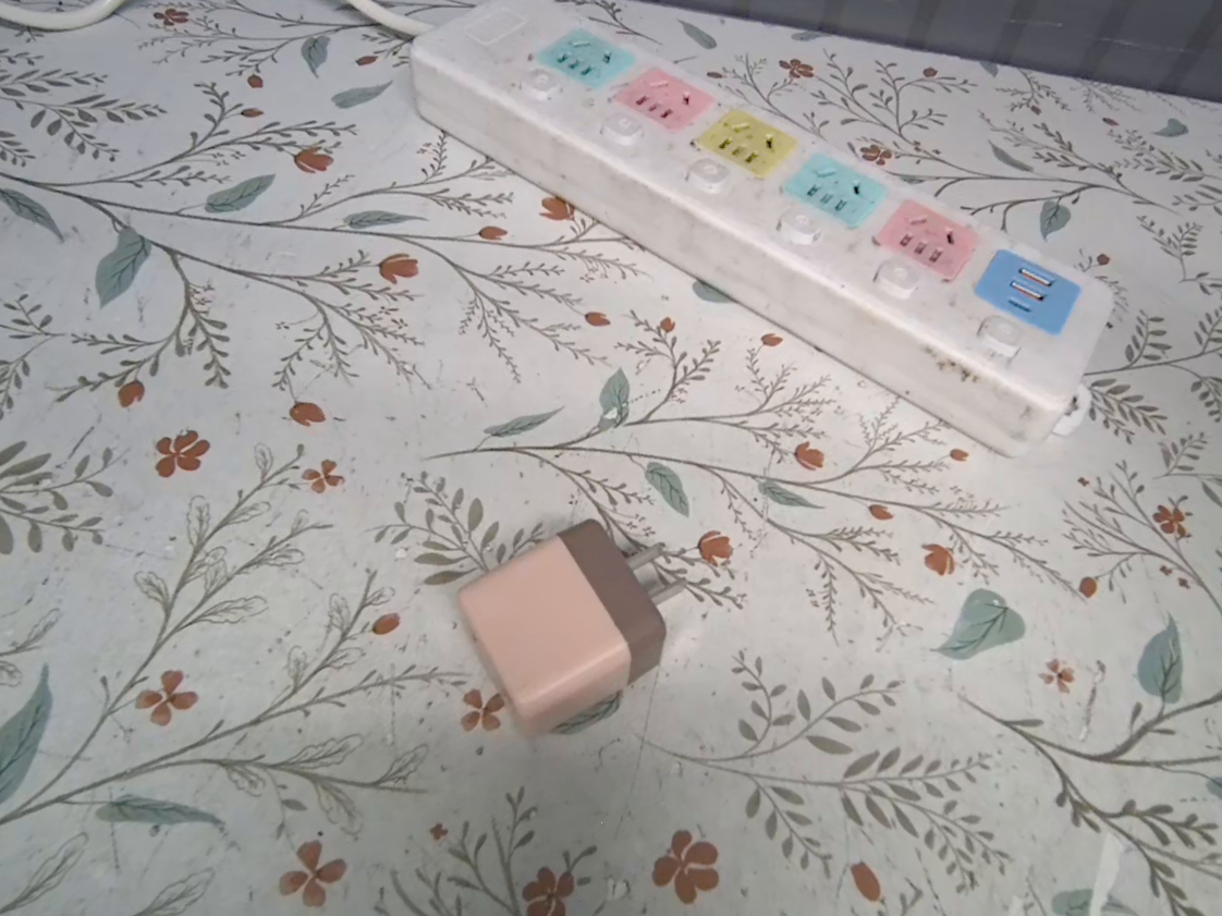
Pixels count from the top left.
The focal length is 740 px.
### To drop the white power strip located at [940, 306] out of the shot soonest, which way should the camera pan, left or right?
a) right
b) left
b

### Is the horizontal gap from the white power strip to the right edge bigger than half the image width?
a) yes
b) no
b

